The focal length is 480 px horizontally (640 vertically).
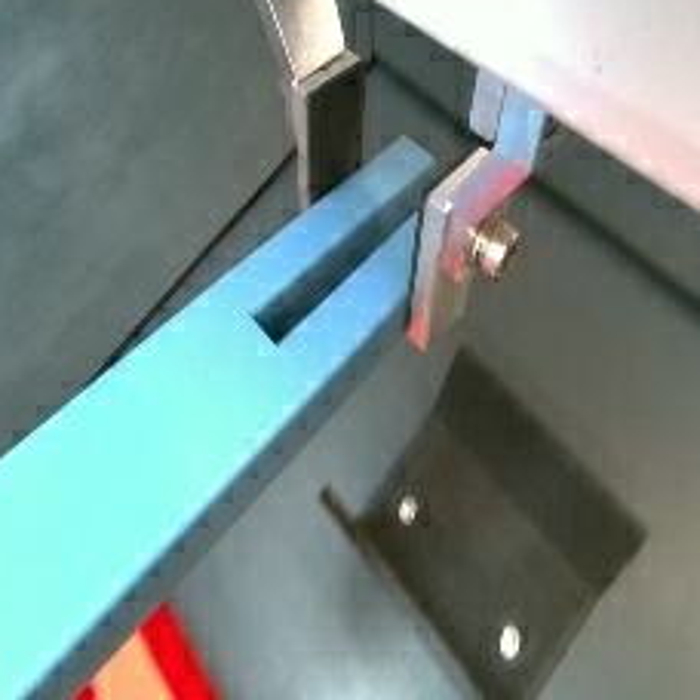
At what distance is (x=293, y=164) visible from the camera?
410 millimetres

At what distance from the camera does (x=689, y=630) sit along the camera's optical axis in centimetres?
24.7

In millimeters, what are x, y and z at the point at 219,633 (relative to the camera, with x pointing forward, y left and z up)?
(296, 81, -133)

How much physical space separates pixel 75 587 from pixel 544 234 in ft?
1.071

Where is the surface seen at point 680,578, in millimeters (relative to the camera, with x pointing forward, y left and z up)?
(255, -177, -92)

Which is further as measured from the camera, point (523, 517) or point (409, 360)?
point (409, 360)

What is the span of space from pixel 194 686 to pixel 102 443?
21.0 cm

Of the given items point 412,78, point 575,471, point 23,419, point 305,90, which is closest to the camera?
point 305,90

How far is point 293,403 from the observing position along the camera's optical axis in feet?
0.396

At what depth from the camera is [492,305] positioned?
0.330 m

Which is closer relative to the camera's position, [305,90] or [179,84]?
[305,90]

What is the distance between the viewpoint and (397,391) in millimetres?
324

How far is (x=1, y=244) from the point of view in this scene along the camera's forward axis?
339 mm

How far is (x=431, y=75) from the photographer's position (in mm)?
390

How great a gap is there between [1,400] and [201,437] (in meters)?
0.329

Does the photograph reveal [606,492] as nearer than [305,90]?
No

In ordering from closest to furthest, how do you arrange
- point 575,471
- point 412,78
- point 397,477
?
point 575,471 → point 397,477 → point 412,78

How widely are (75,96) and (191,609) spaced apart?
0.282 metres

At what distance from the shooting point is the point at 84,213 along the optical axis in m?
0.355

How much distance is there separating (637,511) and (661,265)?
0.393ft

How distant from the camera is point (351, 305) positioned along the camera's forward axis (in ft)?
0.451

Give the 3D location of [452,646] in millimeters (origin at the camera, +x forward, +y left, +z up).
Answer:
(261, -57, -122)

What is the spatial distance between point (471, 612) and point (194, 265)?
0.938ft
